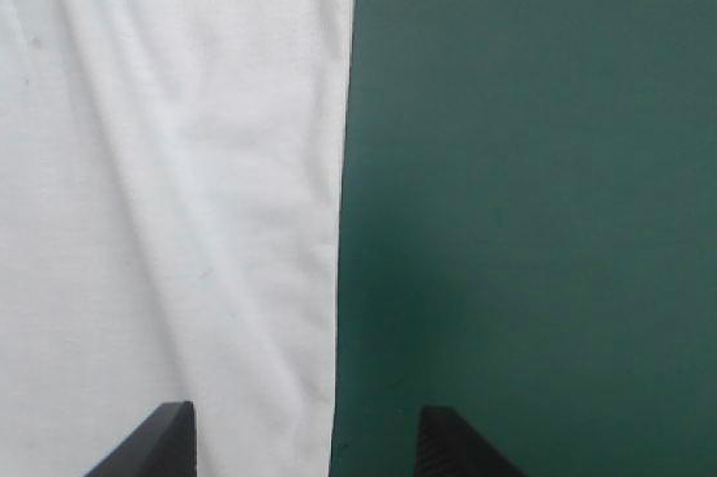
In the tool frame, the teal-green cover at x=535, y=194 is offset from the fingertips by 8.3 cm to the right, 2.0 cm up and 12.6 cm forward.
